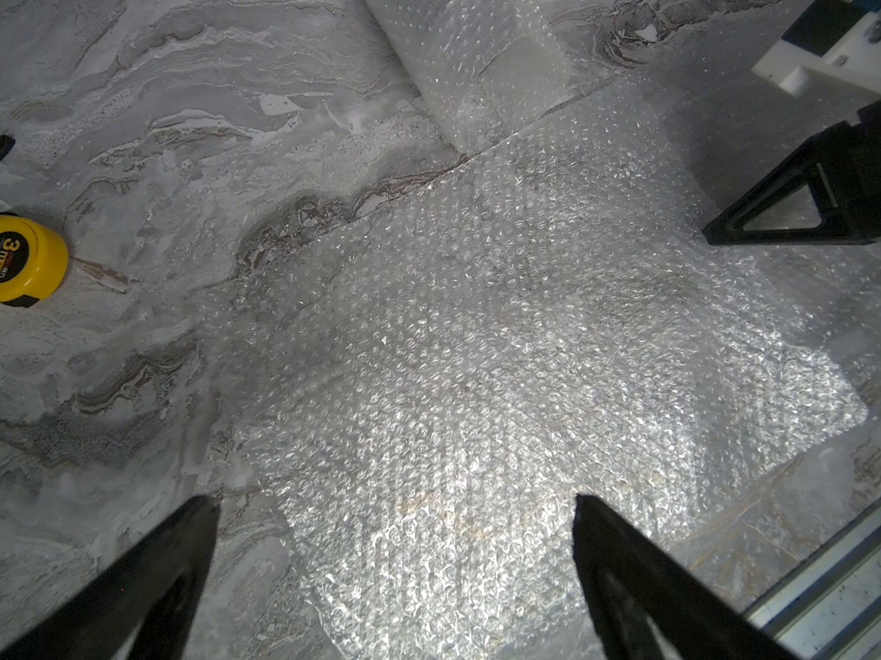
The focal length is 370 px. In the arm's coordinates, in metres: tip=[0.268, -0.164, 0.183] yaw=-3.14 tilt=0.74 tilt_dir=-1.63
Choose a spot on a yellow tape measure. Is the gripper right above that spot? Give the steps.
Yellow tape measure: pixel (11, 265)
Spot straight below the gripper: (384, 459)
Error right in the picture ≈ -0.260 m
Error up in the picture ≈ 0.120 m
Picture right, in the arm's axes = (cos(yaw), sin(yaw)) = (cos(-3.14), sin(-3.14)) = (-1.000, -0.002)
Picture up, in the arm's axes = (-sin(yaw), cos(yaw)) = (0.002, -1.000)
Move = error right × picture right + error up × picture up = -0.260 × (-1.000, -0.002) + 0.120 × (0.002, -1.000) = (0.260, -0.119) m
Target = tip + move = (0.268, -0.164) + (0.260, -0.119) = (0.528, -0.283) m
Length of the move = √(0.260² + (-0.119)²) = 0.286 m
Lined up (within 0.02 m)? 0.286 ≥ 0.02, so no
